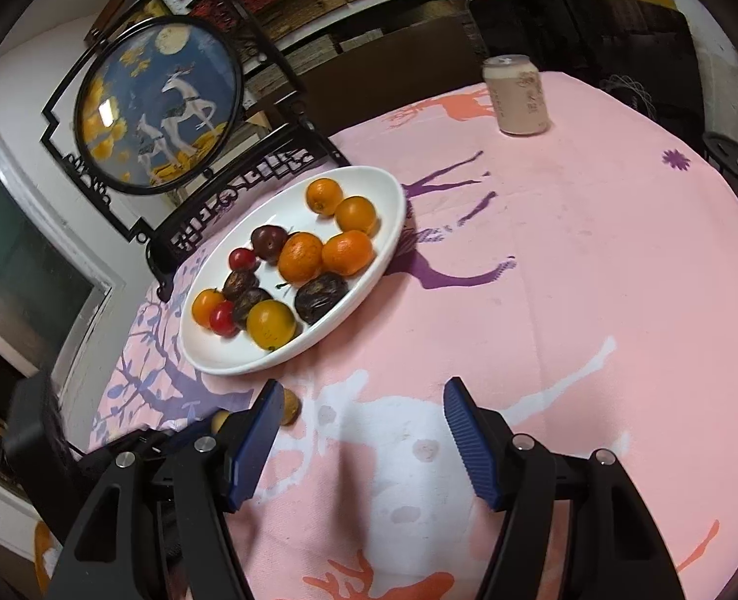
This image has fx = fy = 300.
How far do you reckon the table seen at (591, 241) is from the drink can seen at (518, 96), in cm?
18.9 cm.
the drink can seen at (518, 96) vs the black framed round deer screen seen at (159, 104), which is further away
The black framed round deer screen.
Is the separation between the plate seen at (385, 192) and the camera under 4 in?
No.
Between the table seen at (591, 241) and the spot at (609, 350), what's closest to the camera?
The spot at (609, 350).
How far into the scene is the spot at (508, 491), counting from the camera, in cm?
6.0 cm.
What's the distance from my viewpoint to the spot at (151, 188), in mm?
378 mm.
